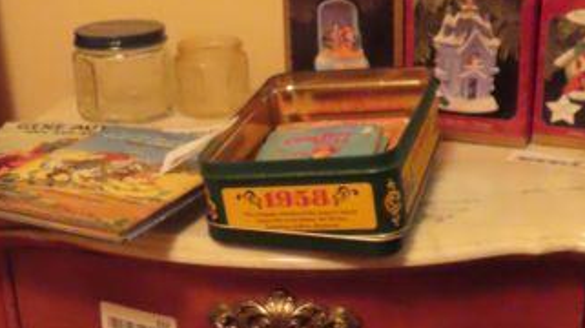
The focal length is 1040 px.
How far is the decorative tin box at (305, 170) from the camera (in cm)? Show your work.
Edge pixels: (201, 159), (435, 159)
Actual size ~ 16.6 cm
Apparent size = 435 - 201 = 234 px
Distance from the camera = focal length * actual size / apparent size = 1040 * 16.6 / 234 = 73.8 cm
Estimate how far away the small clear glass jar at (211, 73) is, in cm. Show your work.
Edge pixels: (211, 36), (211, 120)
Actual size ~ 8.3 cm
Apparent size = 120 - 36 = 84 px
Distance from the camera = focal length * actual size / apparent size = 1040 * 8.3 / 84 = 102.8 cm
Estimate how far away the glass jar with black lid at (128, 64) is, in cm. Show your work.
Edge pixels: (124, 19), (125, 123)
Actual size ~ 10.0 cm
Apparent size = sqrt((125 - 124)**2 + (123 - 19)**2) = 104 px
Distance from the camera = focal length * actual size / apparent size = 1040 * 10.0 / 104 = 100.0 cm
